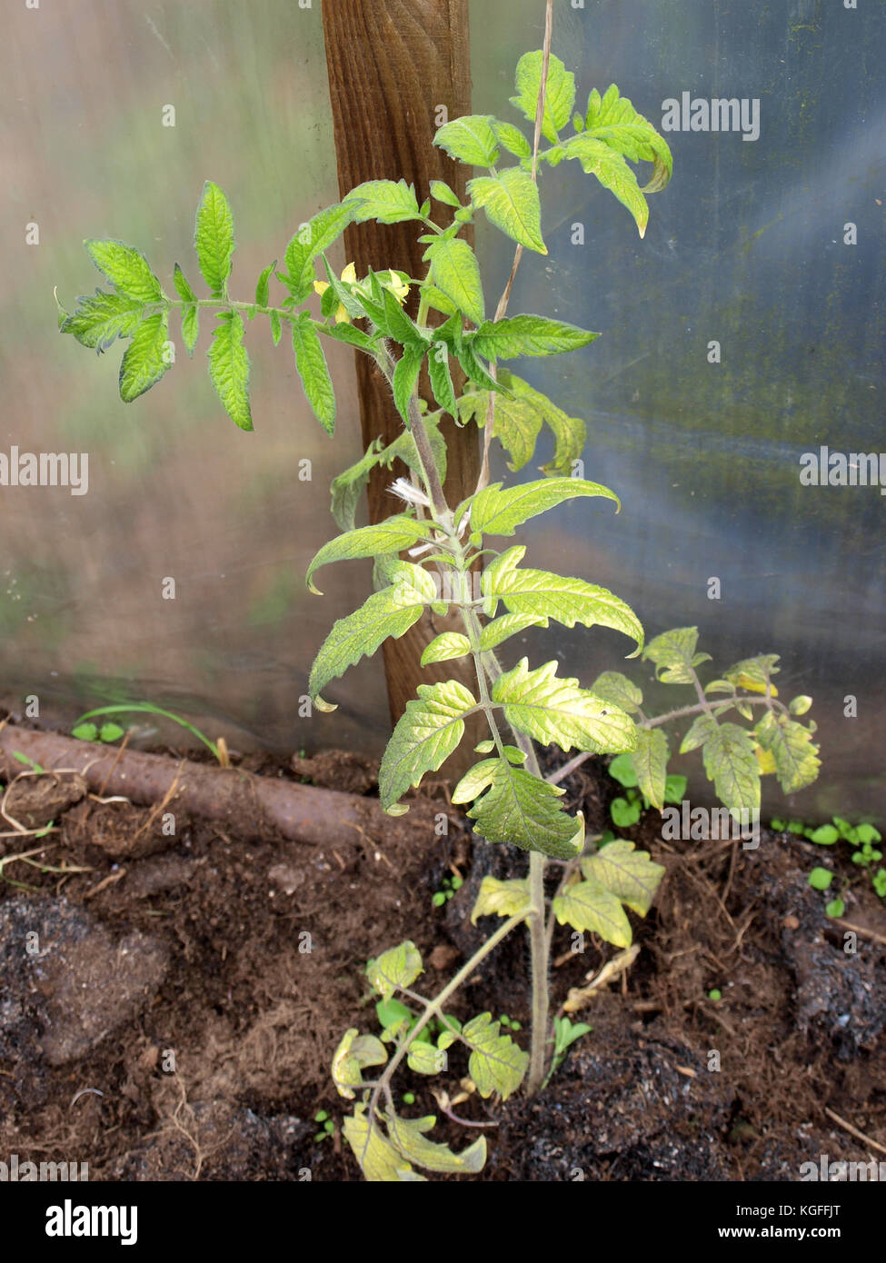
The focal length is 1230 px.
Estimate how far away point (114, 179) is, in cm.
75.8
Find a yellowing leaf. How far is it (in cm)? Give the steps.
Position in the image: (433, 1150)
Edge pixels: (388, 1128), (482, 1166)
Size in pixels = sqrt((482 - 388)**2 + (1166 - 1128)**2) = 101 px
Actual size ~ 5.5 cm
Depth = focal length * actual size / size in pixels = 1230 * 5.5 / 101 = 67.0 cm
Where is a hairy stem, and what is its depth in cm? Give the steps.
Position in the image: (435, 1010)
Edge pixels: (362, 1157), (521, 912)
Size in pixels = sqrt((521 - 362)**2 + (1157 - 912)**2) = 292 px
Actual size ~ 16.0 cm
Depth = focal length * actual size / size in pixels = 1230 * 16.0 / 292 = 67.4 cm
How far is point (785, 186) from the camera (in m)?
0.690
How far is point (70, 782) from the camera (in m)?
0.928
